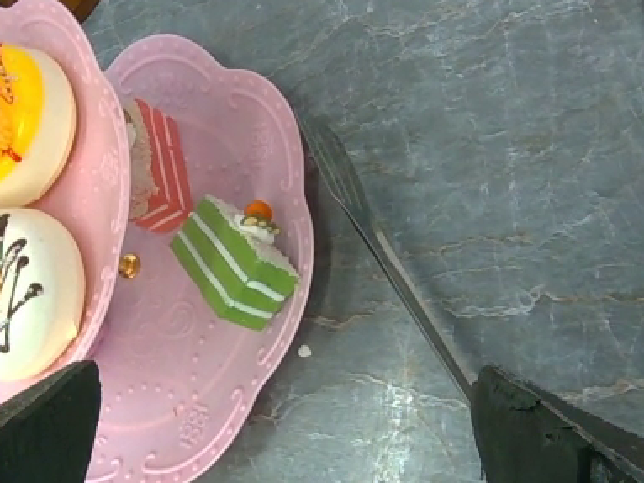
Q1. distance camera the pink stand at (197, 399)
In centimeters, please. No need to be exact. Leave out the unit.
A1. 33

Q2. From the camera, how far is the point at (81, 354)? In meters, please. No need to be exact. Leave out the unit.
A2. 0.23

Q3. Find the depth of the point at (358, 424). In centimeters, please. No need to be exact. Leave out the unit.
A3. 30

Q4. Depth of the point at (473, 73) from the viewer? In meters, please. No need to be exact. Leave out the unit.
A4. 0.32

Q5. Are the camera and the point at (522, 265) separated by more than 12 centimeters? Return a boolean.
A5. True

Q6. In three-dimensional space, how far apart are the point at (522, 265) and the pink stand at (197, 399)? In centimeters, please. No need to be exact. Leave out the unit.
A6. 17

